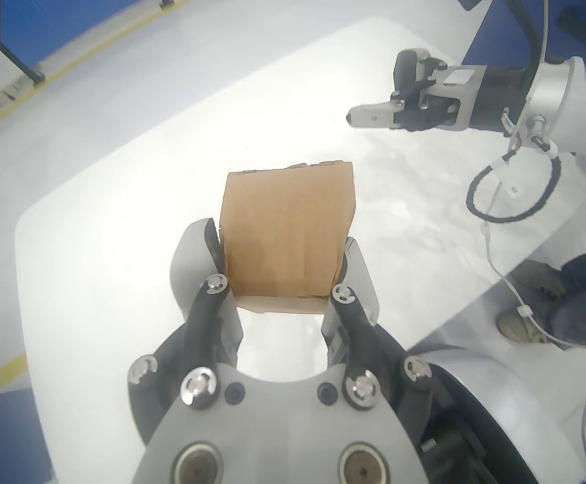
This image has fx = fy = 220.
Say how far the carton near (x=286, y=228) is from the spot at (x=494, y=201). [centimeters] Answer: Straight line: 38.6 cm.
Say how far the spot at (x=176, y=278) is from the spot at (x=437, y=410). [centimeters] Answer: Straight line: 77.6 cm.
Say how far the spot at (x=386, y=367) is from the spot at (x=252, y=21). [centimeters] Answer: Straight line: 239.1 cm.
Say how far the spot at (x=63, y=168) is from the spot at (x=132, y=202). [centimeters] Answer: Straight line: 166.8 cm.
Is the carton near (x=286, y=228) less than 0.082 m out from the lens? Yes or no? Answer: no
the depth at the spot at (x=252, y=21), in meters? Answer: Close to 1.635 m.
